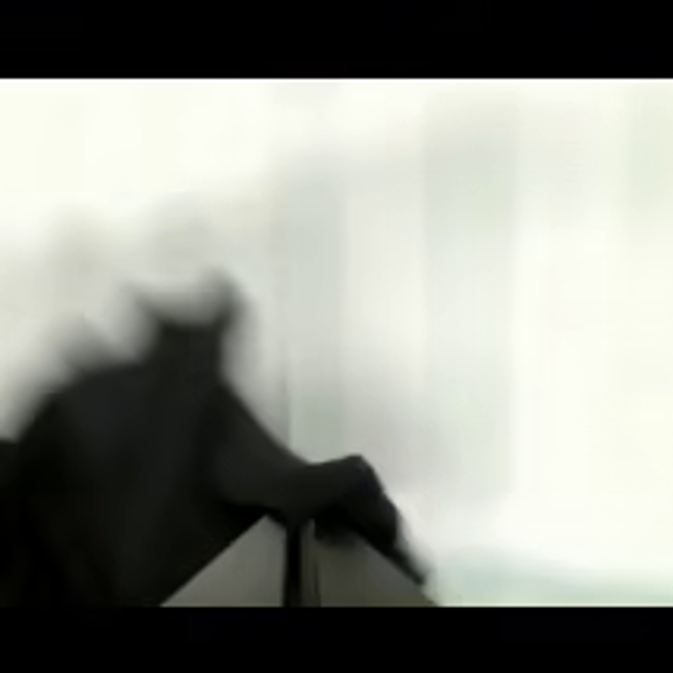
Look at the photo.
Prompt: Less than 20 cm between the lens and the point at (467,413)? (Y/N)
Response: N

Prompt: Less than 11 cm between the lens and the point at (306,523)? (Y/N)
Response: N

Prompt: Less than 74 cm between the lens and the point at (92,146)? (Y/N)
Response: Y

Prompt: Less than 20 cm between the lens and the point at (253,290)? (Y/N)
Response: N

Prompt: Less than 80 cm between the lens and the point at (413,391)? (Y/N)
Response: Y

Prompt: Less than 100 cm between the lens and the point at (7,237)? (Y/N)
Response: Y

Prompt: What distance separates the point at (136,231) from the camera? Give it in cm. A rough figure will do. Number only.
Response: 40

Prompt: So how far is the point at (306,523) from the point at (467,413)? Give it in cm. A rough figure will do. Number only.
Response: 16

